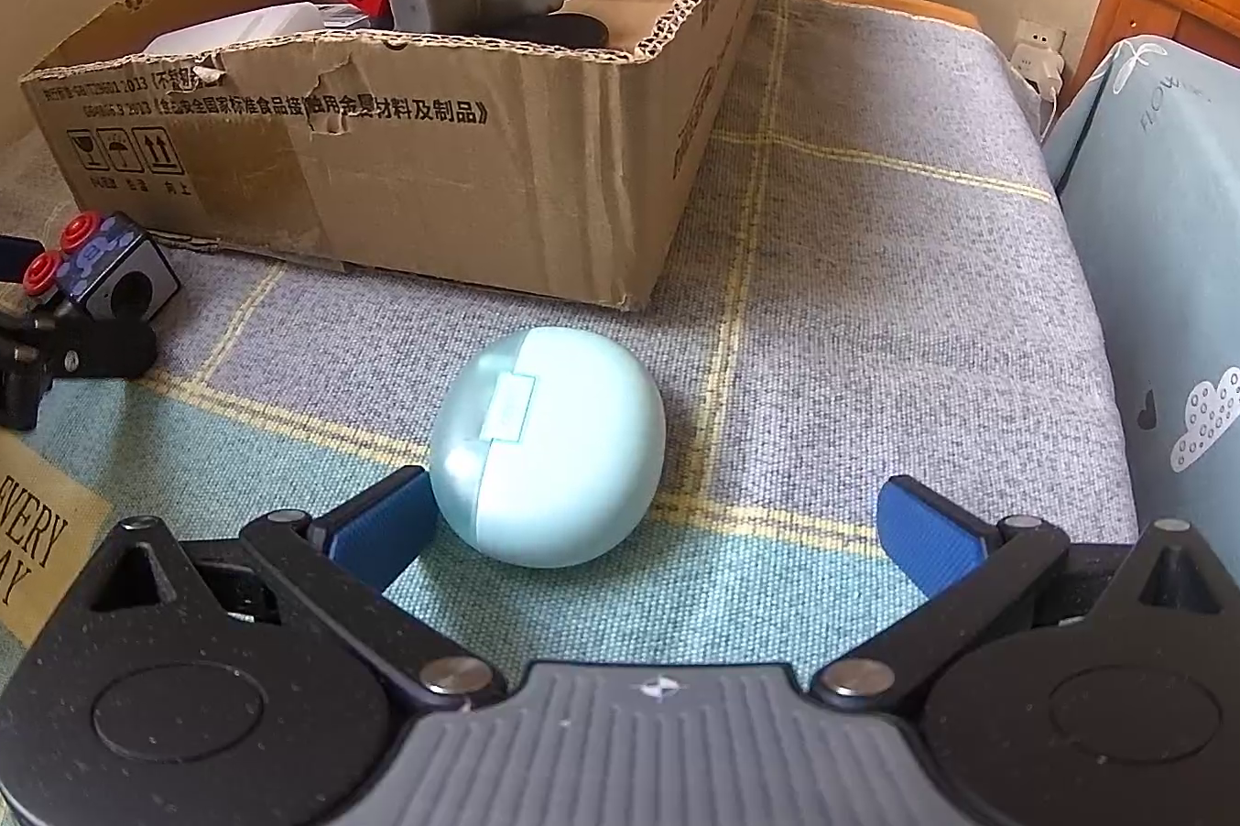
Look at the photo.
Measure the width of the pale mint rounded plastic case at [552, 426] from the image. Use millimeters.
45 millimeters
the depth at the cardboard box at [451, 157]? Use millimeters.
152 millimeters
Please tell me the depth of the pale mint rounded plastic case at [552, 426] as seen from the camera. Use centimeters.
12.5 centimeters
